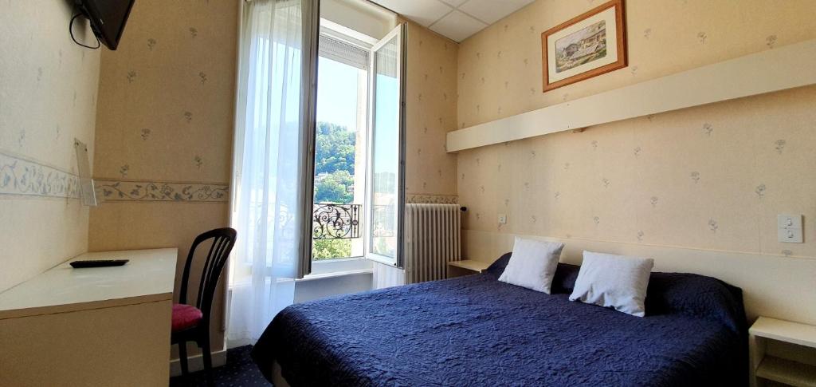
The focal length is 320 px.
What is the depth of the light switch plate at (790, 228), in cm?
165.0
